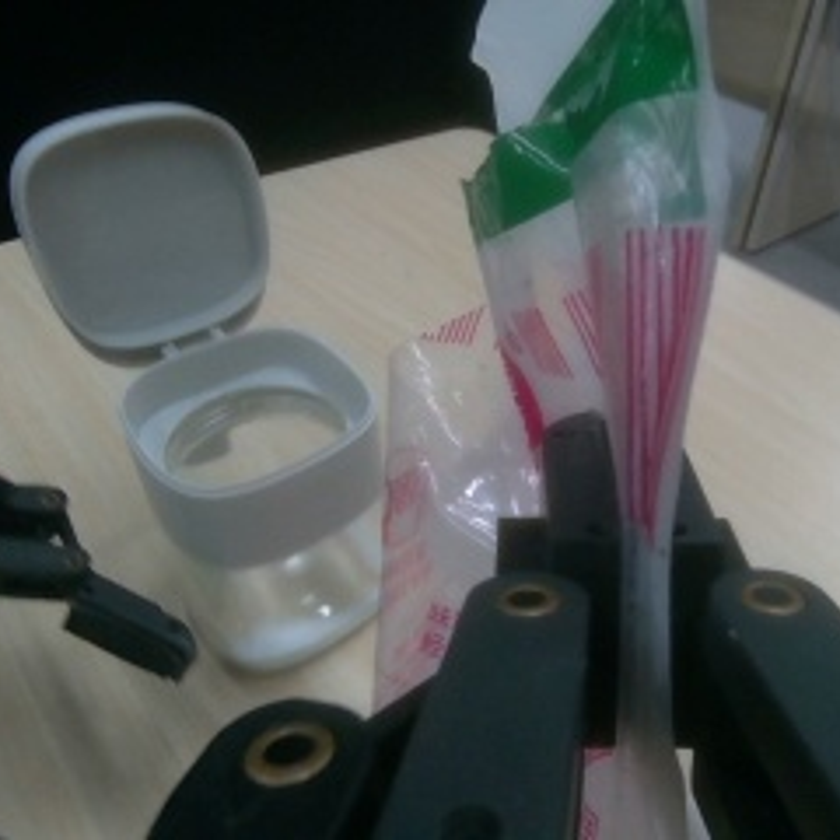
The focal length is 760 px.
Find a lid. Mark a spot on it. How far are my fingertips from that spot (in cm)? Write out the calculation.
Where the fingertips would meet: at (591, 464), depth ≈ 11.2 cm
Lid: at (138, 201), depth ≈ 23.9 cm
Forward = object depth - fingertip depth = 23.9 - 11.2 = 12.7 cm
Right of the fingertips ≈ -13.3 cm
Down from the fingertips ≈ -7.5 cm
Distance = √(forward² + right² + down²) = √(12.7² + (-13.3)² + (-7.5)²) = 19.9 cm
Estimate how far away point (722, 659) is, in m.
0.066
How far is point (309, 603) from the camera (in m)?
0.300
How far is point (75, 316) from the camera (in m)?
0.241
